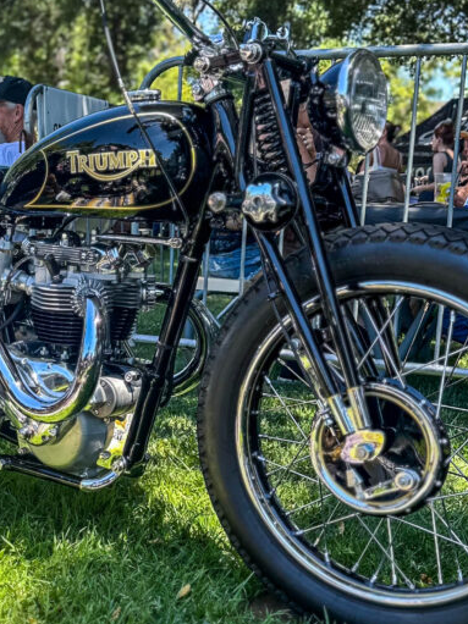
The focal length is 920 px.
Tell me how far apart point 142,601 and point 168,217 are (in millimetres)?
1059

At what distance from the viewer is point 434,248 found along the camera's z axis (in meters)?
2.15

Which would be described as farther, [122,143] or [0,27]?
[0,27]

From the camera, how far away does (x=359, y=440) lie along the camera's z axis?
2167 mm

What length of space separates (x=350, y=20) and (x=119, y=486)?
1249cm

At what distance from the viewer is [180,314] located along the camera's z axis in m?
2.59

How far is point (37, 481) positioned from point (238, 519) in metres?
1.24

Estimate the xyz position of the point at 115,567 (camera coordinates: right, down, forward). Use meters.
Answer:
(-0.35, 0.75, 2.65)

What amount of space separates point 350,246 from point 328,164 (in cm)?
29

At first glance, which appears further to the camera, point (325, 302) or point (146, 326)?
point (146, 326)

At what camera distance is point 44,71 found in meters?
24.8

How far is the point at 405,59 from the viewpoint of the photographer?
5.06 meters

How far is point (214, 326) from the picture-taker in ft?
9.85

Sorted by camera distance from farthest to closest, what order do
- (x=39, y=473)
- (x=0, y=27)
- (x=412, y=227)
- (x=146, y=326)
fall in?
(x=0, y=27)
(x=146, y=326)
(x=39, y=473)
(x=412, y=227)

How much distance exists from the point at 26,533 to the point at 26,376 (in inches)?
21.0

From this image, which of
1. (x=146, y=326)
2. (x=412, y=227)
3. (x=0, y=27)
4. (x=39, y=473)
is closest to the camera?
(x=412, y=227)

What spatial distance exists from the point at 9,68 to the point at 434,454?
25.3 m

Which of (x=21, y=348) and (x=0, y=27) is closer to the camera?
(x=21, y=348)

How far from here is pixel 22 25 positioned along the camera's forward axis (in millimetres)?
21966

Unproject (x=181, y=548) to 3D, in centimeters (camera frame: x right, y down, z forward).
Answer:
(-16, 73, 280)

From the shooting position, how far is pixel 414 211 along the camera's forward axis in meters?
4.61

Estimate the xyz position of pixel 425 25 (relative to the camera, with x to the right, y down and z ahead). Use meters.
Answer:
(2.82, -4.25, 14.10)

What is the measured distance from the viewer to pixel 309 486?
347cm
